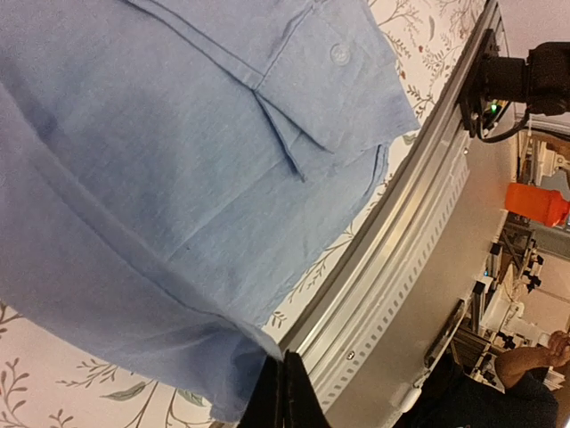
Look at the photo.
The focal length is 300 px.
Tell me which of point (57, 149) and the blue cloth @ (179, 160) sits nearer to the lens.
point (57, 149)
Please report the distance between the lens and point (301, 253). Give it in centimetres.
19.4 cm
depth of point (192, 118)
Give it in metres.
0.124 m
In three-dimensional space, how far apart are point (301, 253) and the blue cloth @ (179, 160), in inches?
4.0 in
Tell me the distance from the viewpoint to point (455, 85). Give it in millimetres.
285 mm
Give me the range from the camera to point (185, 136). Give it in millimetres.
125 mm
